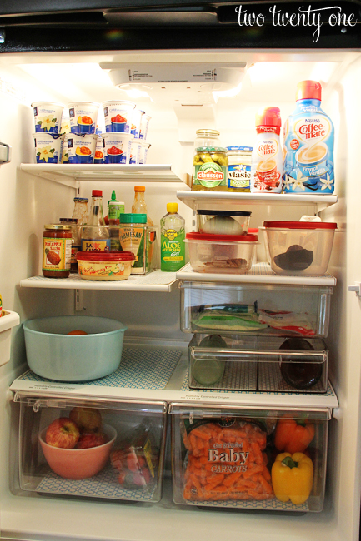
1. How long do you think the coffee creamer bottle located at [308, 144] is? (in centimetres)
That's around 26.5 cm.
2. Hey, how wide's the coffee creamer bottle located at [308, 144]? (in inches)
Approximately 4.5 in.
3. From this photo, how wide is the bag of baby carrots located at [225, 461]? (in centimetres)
My estimate is 21.8 cm.
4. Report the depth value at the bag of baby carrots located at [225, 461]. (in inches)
Roughly 56.4 in.
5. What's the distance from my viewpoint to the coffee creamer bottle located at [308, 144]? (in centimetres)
Its depth is about 141.6 cm.
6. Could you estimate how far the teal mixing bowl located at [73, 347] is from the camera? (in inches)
Roughly 57.3 in.
